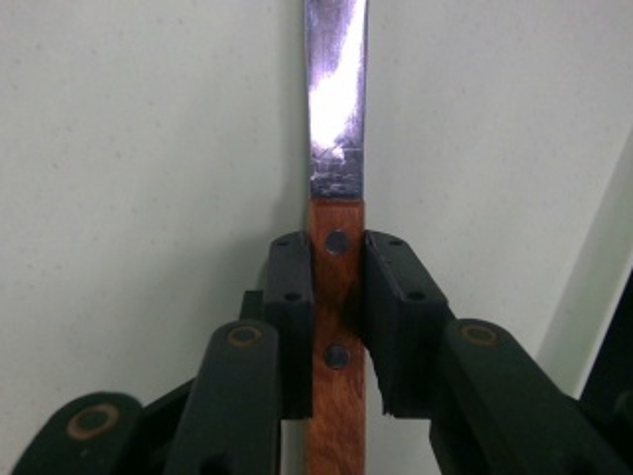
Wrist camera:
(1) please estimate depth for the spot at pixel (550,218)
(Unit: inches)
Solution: 5.8 inches
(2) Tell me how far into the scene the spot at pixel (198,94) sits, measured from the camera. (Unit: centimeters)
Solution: 10.5 centimeters
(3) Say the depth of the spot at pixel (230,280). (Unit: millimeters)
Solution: 110 millimeters
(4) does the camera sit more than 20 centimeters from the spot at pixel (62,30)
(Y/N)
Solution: N
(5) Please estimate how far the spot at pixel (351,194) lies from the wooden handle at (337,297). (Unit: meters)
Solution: 0.023 meters
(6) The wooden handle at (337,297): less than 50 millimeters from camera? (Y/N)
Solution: N
